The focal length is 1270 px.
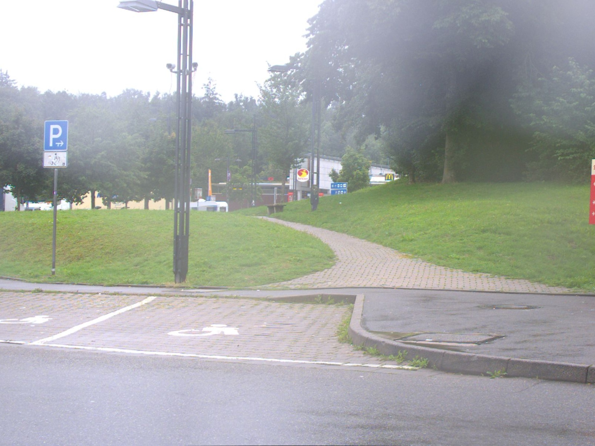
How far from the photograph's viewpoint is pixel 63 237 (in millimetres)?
29591

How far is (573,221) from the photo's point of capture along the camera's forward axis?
97.7ft

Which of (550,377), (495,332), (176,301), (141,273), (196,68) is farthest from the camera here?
(141,273)

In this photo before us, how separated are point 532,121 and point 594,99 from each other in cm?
766

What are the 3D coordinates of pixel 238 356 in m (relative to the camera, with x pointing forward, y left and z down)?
(13.43, 0.62, 1.40)

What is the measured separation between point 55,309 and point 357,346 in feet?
22.3

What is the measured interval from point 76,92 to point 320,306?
341 inches

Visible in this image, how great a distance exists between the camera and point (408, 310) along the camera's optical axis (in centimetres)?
1647

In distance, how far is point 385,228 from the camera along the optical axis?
35213 millimetres

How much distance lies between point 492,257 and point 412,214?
420 inches

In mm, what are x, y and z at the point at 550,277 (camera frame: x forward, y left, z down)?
(21547, -4280, 915)

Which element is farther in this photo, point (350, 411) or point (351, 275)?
point (351, 275)

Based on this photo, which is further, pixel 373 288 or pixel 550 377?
pixel 373 288

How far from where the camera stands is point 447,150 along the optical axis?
50.3 m

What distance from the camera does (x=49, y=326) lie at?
16721 mm

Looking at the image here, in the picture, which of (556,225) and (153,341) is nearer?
(153,341)

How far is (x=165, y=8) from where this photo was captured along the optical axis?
72.3 feet

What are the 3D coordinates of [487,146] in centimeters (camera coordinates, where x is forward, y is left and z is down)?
(4913, -731, -294)

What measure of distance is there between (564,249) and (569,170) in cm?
1626

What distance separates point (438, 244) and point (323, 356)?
15.3 meters

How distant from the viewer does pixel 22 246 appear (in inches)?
1165

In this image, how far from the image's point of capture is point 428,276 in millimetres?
22532

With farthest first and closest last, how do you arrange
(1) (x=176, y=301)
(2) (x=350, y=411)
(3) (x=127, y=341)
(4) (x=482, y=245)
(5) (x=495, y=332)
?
(4) (x=482, y=245) → (1) (x=176, y=301) → (3) (x=127, y=341) → (5) (x=495, y=332) → (2) (x=350, y=411)
